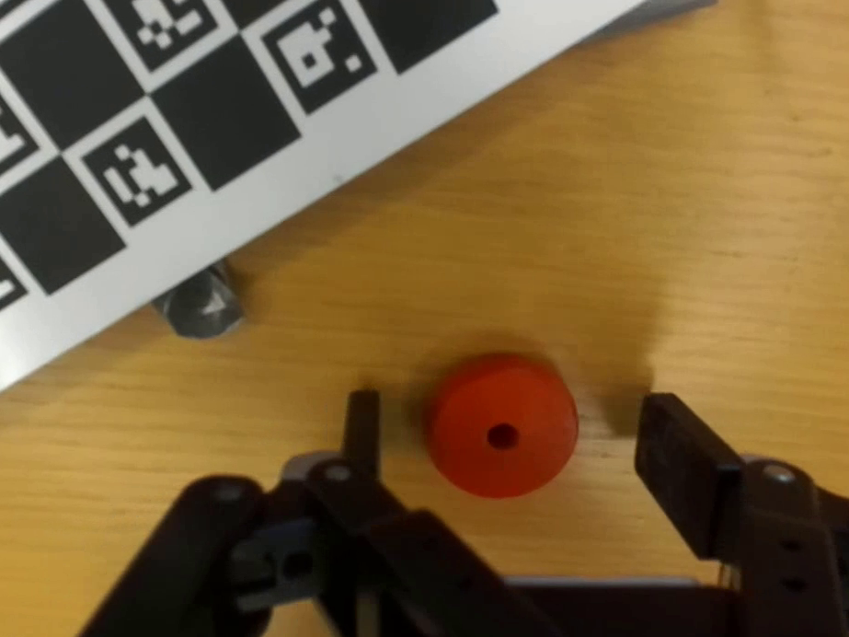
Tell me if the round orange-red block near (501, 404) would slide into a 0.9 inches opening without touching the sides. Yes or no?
No
